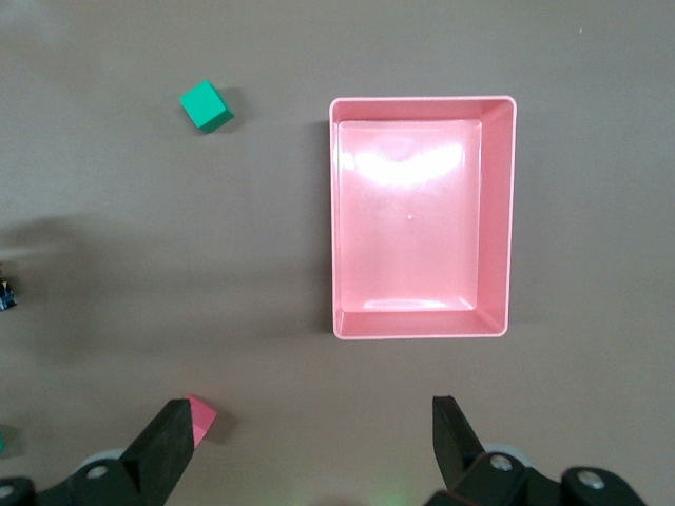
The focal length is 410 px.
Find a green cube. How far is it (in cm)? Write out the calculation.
Pixel: (207, 110)
Edge pixels: (194, 89), (218, 125)
Apparent size = sqrt((218 - 194)^2 + (125 - 89)^2) = 43 px
Real size ≈ 5.8 cm
Distance from the camera = focal length * real size / apparent size = 410 * 5.8 / 43 = 55.3 cm
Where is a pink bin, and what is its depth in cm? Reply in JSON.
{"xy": [423, 166], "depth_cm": 62.9}
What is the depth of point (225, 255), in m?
0.65
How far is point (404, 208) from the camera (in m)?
0.64
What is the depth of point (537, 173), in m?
0.63
